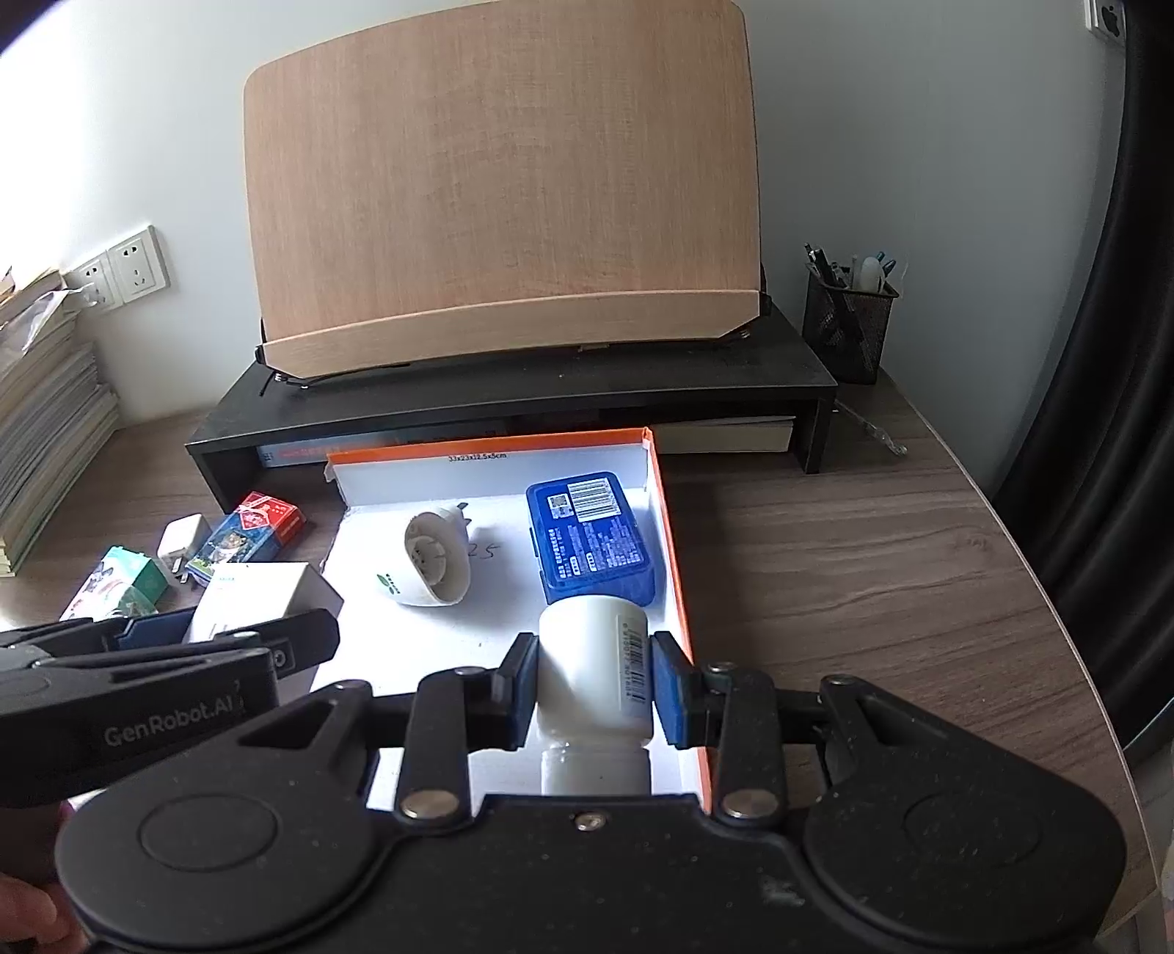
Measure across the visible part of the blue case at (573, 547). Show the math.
Real span: about 5.8 cm
Endpoints: (536, 555), (639, 535)
Span in the image = sqrt((639 - 536)^2 + (555 - 535)^2) = 105 px
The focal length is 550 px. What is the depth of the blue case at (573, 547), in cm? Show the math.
Distance from the camera = focal length * real span / span in the image = 550 * 5.8 / 105 = 30.4 cm
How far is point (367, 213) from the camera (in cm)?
33.4
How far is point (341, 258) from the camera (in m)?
0.35
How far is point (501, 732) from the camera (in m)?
0.10
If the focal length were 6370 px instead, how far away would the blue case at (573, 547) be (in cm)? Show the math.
Distance from the camera = focal length * real span / span in the image = 6370 * 5.8 / 105 = 351.9 cm
